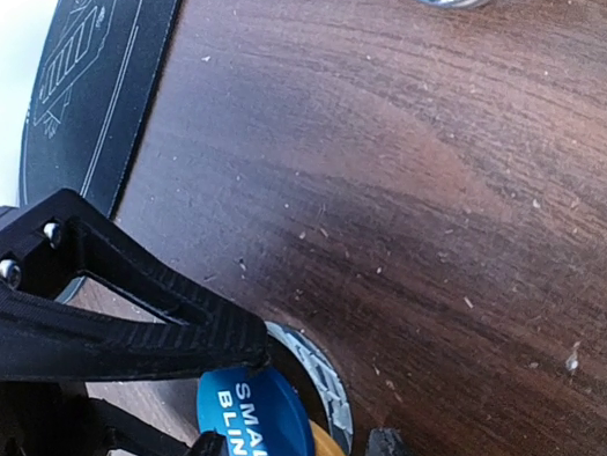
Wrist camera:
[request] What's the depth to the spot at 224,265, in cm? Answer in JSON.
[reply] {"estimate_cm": 13.7}
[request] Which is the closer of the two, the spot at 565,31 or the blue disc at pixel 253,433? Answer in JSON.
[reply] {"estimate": "spot at 565,31"}
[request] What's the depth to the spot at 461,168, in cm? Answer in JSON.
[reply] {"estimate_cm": 8.4}
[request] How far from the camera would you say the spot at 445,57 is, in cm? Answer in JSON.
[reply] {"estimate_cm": 8.6}
